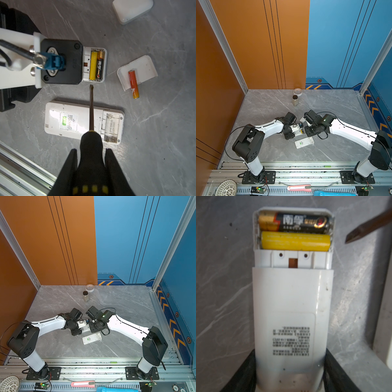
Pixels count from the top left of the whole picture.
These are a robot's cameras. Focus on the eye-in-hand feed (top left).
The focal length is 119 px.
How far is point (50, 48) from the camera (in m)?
0.086
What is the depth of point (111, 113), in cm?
19.6
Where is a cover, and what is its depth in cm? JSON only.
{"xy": [132, 3], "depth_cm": 18.0}
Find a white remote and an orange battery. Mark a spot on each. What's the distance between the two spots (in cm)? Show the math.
White remote: pixel (72, 121), depth ≈ 20.4 cm
Orange battery: pixel (133, 83), depth ≈ 19.0 cm
Gap in the image plane ≈ 11.7 cm
Depth gap = 20.4 - 19.0 = 1.4 cm
Total distance = √(gap in the image plane² + depth gap²) = √(11.7² + 1.4²) = 11.8 cm
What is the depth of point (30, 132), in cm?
23.9
